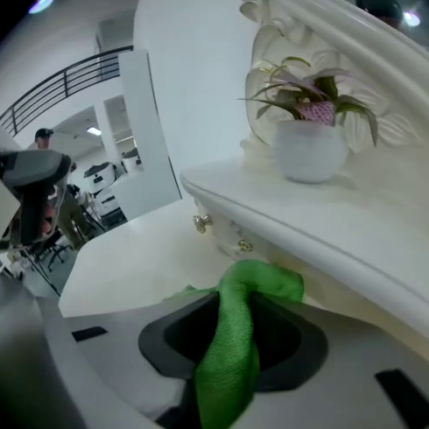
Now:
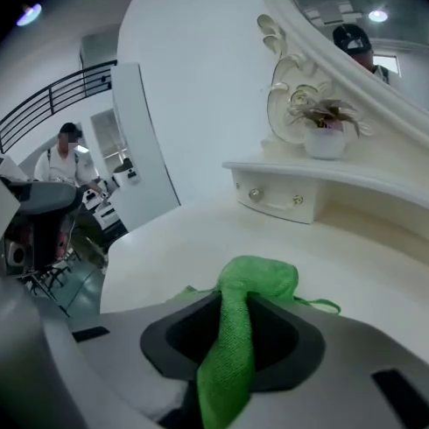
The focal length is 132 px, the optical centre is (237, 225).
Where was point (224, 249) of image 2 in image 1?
[151, 287]
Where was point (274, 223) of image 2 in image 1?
[220, 264]
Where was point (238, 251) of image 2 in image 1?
[161, 296]
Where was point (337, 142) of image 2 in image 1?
[328, 150]
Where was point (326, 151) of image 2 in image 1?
[304, 169]
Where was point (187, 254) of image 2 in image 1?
[123, 281]
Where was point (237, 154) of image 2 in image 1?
[224, 154]
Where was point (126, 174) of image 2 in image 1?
[134, 160]
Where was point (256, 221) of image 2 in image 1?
[203, 254]
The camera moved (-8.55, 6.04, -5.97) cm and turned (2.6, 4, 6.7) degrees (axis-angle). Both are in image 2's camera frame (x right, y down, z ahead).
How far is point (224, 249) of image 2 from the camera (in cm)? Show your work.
Match in image 1: (151, 287)
Lens distortion: too large to triangulate
Depth ≈ 18.4 cm
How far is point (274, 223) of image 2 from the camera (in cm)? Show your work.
Match in image 1: (220, 264)
Lens distortion: small
With the camera's turn undone = (220, 264) rotated by (-2.6, -4, -6.7) degrees = (215, 273)
Parallax in x = 215 − 274 = -59 px
Pixels from centre = 215 − 237 = -22 px
Depth = (focal length × move right − pixels from centre × move ahead) / parallax = (132 × (-8.55) − (-22) × (-5.97)) / (-59) = (-1128.6 − 131.34) / (-59) = -1259.94 / (-59) = 21.4 cm
